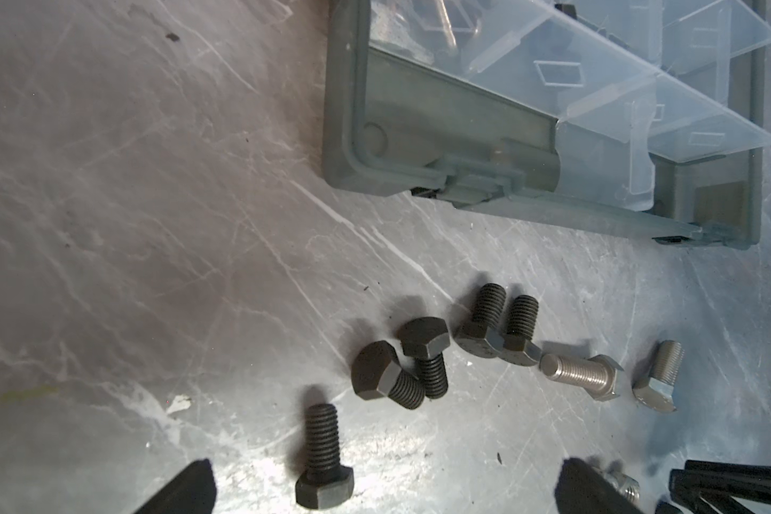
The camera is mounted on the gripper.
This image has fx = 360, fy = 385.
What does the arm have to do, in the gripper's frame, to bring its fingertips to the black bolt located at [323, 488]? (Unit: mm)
Left 23 millimetres / down 41 millimetres / forward 28 millimetres.
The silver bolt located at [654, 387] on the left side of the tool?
Nope.
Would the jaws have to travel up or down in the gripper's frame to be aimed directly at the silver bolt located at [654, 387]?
Down.
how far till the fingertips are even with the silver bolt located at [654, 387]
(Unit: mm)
127 millimetres.
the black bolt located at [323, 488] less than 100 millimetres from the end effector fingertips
Yep.
